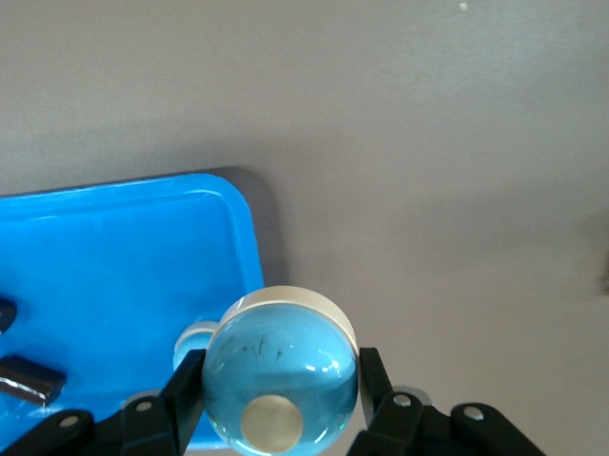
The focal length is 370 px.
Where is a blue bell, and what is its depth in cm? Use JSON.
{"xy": [281, 380], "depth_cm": 11.9}
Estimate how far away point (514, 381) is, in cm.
34.6
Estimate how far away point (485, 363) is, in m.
0.341
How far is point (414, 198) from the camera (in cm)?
29.8
